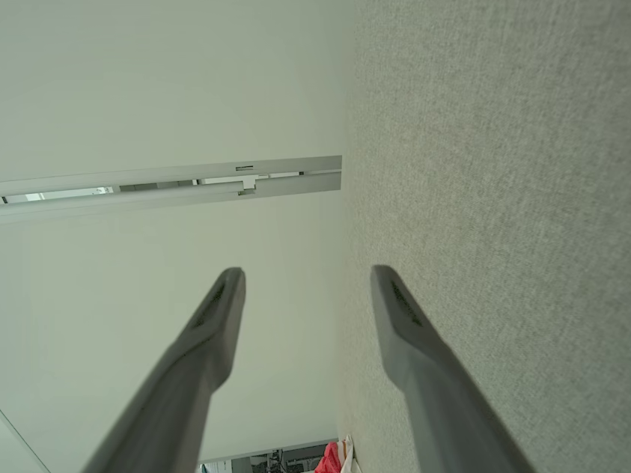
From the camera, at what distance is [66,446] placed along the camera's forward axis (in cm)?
102.0

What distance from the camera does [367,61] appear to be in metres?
0.312

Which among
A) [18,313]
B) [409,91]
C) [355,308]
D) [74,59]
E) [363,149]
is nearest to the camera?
[409,91]

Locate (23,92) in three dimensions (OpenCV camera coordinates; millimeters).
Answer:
(-504, -250, 603)

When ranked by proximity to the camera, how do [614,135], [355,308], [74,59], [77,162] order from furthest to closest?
1. [77,162]
2. [74,59]
3. [355,308]
4. [614,135]

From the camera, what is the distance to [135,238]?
77.0cm

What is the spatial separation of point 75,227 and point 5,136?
0.203 meters

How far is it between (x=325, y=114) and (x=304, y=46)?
0.124m

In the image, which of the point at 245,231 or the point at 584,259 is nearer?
the point at 584,259

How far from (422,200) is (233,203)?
1.971 feet

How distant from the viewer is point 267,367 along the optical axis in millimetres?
1043

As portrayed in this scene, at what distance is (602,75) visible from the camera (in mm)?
119

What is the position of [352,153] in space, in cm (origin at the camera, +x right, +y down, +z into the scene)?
(3.7, -8.4, 37.6)

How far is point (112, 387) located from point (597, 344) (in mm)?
1110

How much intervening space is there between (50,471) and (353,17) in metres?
1.466

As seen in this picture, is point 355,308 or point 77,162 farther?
point 77,162

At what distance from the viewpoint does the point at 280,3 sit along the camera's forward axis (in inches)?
24.30

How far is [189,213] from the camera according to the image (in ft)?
2.528

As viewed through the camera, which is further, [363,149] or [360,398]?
[360,398]

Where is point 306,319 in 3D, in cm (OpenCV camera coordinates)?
(-2.5, 22.1, 97.8)

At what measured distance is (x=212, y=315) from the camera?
0.297ft

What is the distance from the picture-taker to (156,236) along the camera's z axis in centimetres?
77.9

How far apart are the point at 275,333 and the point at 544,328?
886 millimetres
